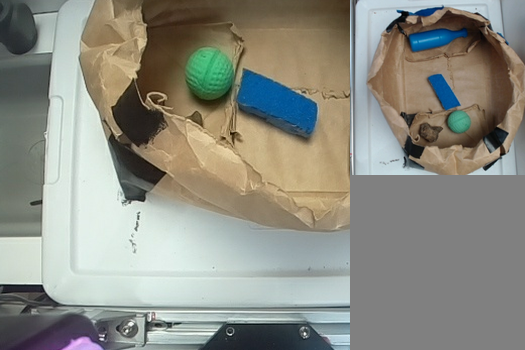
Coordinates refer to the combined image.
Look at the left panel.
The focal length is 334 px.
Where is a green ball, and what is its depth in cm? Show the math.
Position in the image: (210, 72)
Opposite edges: (200, 97), (217, 49)
Apparent size = sqrt((217 - 200)^2 + (97 - 49)^2) = 51 px
True size ≈ 3.9 cm
Depth = focal length * true size / apparent size = 334 * 3.9 / 51 = 25.5 cm
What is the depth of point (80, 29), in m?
0.31
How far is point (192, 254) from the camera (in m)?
0.28
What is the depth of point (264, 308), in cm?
27.8
